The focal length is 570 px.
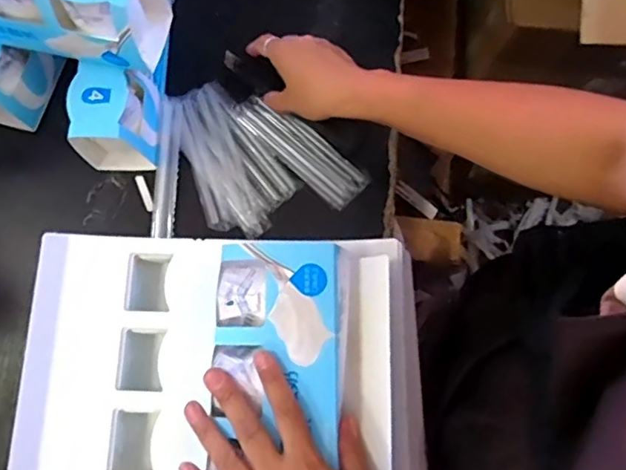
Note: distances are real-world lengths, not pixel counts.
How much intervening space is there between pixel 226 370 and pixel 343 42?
0.37 m

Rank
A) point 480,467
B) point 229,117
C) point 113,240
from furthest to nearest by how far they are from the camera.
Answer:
point 229,117
point 113,240
point 480,467

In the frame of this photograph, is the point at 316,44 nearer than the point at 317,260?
No

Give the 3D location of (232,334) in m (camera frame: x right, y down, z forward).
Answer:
(-0.064, 0.074, 0.447)

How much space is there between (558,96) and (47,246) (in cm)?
42.6

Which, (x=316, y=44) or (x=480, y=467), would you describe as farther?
(x=316, y=44)

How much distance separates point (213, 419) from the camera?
434mm

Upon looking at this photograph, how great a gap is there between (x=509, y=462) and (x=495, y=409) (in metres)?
0.04

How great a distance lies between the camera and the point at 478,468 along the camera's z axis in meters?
0.45

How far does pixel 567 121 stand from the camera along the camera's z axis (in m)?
0.41

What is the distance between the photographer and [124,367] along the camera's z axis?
0.49m

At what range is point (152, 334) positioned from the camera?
19.80 inches

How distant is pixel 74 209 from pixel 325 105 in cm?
27.8

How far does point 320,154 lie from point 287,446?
0.28m

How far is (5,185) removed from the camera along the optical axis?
1.859 ft

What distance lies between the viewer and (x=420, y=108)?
455 millimetres

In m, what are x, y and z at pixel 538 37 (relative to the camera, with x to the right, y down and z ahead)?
(0.246, -0.219, 0.627)

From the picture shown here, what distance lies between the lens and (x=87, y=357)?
0.48m

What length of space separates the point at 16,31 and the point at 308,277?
0.32 metres

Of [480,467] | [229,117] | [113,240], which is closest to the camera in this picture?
[480,467]

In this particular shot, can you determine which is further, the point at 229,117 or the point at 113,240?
the point at 229,117

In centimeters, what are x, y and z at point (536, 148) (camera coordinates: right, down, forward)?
(16.3, -6.6, 43.0)

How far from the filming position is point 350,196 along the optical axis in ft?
1.86
